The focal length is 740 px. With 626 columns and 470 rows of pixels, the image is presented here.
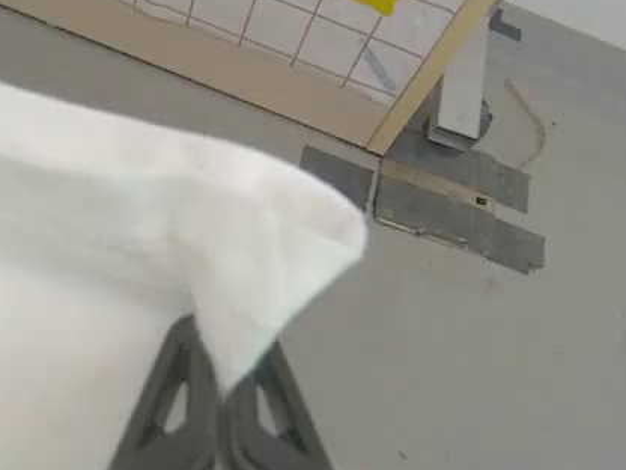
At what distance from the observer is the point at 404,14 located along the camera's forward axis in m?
0.591

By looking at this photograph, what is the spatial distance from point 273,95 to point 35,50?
0.226 m

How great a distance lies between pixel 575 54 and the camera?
0.815 metres

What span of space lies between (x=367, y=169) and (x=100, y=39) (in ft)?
0.912

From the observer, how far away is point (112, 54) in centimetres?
68.9

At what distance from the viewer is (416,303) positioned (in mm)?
660

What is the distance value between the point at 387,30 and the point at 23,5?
13.13 inches

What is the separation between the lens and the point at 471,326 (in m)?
0.667

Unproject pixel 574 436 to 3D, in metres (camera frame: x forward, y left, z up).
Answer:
(0.644, -0.212, -0.167)

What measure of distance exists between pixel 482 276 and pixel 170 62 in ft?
1.132

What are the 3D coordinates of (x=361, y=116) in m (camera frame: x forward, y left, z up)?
(0.691, -0.042, 0.106)

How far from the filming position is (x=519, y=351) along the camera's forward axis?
670 millimetres

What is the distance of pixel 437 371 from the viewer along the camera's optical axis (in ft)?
2.078

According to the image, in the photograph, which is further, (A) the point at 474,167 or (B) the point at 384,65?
(A) the point at 474,167

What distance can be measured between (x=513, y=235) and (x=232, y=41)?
1.037 ft

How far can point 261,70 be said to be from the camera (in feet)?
2.195

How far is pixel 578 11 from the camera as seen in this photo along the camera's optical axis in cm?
77.2

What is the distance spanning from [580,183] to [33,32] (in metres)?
0.555

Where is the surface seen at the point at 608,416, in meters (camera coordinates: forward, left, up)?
(0.665, -0.247, -0.154)
